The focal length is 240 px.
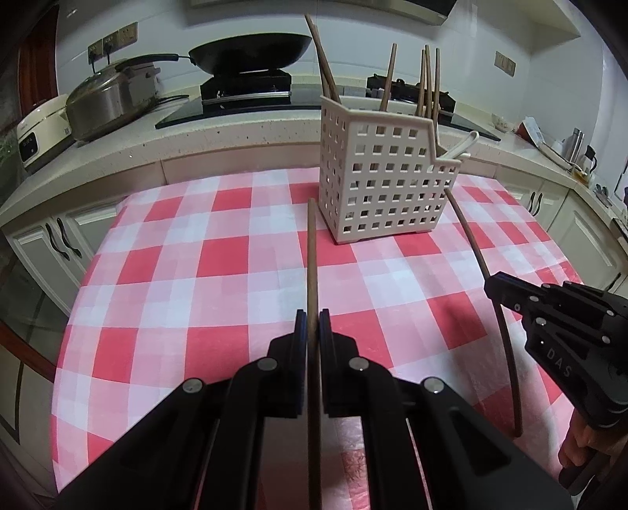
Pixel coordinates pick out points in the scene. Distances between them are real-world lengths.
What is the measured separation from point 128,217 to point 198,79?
70.0 centimetres

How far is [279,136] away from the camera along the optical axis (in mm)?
330

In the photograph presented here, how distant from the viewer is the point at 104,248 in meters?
0.253

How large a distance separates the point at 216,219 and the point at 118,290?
0.156m

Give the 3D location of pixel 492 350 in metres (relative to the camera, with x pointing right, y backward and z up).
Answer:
(0.177, -0.177, -0.090)

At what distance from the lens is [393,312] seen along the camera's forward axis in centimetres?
21.0

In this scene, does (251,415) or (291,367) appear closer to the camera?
(251,415)

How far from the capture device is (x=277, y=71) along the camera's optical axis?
435mm

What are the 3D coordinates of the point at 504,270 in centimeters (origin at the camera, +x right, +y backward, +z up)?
(25.8, -25.1, -1.6)

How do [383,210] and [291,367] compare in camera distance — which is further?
[383,210]

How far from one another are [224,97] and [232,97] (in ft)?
0.068

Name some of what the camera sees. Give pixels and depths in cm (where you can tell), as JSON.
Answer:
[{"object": "white perforated utensil holder", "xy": [383, 181], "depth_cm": 21.7}, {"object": "red-and-white checked tablecloth", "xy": [188, 275], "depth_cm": 23.2}, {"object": "brown chopstick", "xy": [312, 251]}, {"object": "rice cooker", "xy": [37, 130]}, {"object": "white spoon", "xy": [461, 147], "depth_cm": 20.2}, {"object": "wok", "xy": [247, 51]}]

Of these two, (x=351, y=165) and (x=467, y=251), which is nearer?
(x=351, y=165)

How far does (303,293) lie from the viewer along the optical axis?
22.4cm

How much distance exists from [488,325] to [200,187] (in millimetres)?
442

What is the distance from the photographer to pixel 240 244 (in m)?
0.265

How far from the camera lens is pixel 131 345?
16.9 centimetres

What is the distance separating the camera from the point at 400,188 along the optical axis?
0.750 ft
